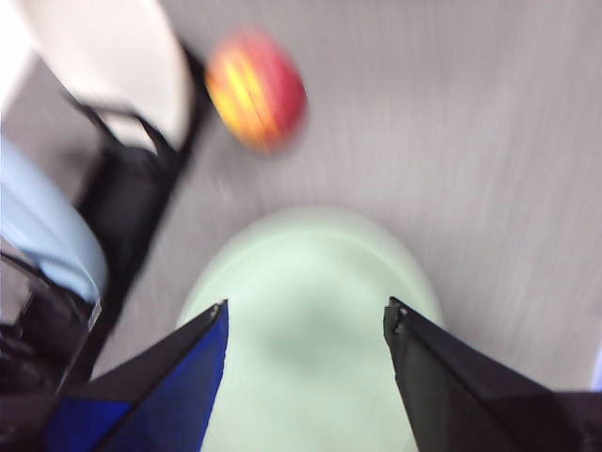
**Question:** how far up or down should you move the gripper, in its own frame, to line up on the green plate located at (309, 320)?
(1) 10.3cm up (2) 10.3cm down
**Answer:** 2

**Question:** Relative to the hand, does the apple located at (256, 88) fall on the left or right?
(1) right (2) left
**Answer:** 2

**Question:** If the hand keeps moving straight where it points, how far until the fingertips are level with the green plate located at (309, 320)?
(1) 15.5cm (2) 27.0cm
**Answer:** 1

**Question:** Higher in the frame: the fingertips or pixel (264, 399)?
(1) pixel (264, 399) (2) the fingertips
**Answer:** 2

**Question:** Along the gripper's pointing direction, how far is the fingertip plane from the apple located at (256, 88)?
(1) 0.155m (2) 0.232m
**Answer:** 2

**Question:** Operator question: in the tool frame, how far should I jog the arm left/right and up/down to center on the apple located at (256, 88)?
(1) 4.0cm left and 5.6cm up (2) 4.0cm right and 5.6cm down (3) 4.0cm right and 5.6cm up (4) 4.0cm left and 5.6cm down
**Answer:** 1

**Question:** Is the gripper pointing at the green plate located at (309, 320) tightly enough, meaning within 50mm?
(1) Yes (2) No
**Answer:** 2

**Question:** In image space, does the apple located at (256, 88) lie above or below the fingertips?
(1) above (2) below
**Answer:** 1

